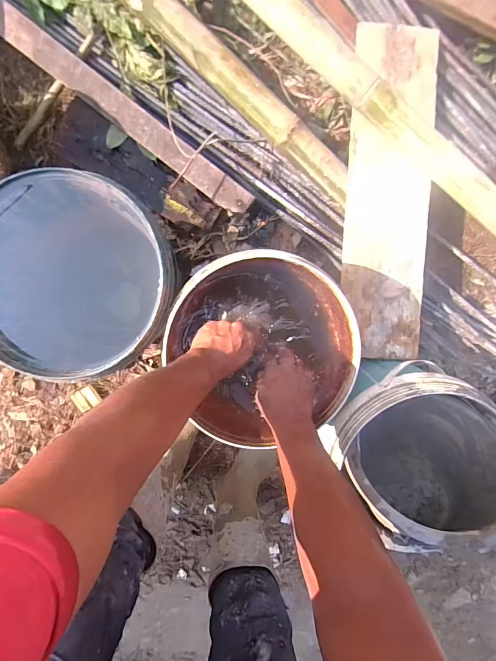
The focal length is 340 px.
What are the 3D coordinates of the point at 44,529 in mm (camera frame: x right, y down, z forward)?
(-114, 112, 194)

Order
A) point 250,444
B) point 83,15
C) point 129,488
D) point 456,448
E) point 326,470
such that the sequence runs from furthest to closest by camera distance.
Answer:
1. point 83,15
2. point 456,448
3. point 250,444
4. point 326,470
5. point 129,488

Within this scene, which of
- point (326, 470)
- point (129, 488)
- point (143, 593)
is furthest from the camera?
point (143, 593)

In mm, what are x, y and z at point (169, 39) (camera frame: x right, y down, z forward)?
(-150, -556, 659)

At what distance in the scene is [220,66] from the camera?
0.66 m

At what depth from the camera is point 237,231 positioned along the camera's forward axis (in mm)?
831

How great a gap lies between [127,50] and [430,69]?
608 mm

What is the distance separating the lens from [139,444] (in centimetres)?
29.3

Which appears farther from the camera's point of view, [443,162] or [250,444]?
[443,162]

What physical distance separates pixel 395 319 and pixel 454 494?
1.114 ft

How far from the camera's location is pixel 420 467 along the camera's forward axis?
2.218ft

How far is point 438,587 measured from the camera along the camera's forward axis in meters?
1.04

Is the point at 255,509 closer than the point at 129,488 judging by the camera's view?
No

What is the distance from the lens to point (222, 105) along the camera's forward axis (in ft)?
2.41

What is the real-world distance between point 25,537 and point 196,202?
2.375 ft

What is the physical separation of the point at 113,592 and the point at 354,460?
38.2 centimetres

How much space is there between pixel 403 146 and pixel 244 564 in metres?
0.82

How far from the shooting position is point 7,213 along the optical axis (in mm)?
523

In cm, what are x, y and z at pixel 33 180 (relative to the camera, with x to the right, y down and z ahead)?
(-31.5, -22.1, 50.7)

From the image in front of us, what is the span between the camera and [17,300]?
62.0cm

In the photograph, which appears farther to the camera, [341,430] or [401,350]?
[401,350]

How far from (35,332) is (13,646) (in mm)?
594

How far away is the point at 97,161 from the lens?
29.56 inches
